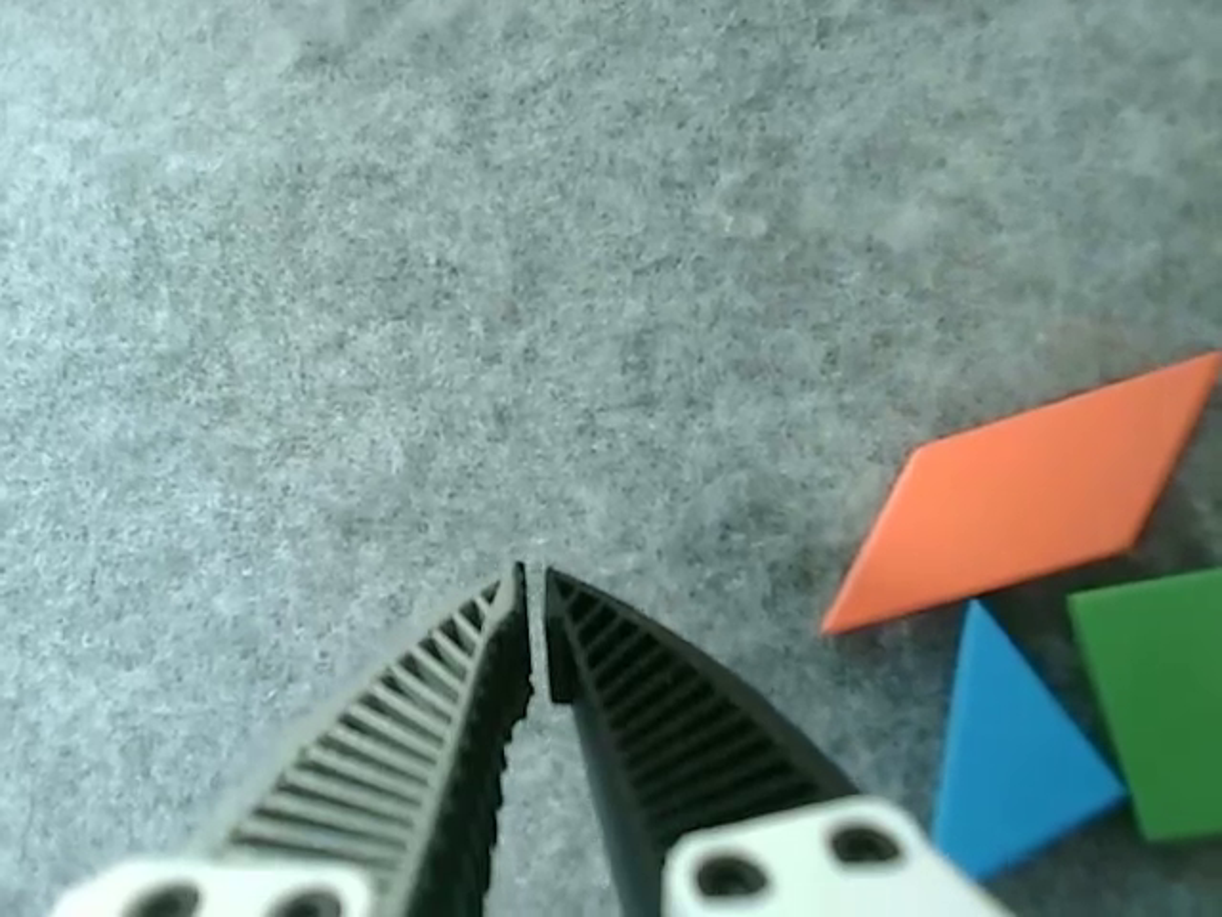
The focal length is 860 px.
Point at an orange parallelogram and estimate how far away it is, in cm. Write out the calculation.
Pixel: (1022, 493)
Opposite edges: (1000, 420), (1047, 575)
Size in the image = sqrt((1047 - 1000)^2 + (575 - 420)^2) = 162 px
Real size ≈ 2.5 cm
Distance = focal length * real size / size in the image = 860 * 2.5 / 162 = 13.3 cm
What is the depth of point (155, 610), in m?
0.198
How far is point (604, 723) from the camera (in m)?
0.097
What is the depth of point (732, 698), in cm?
9.9
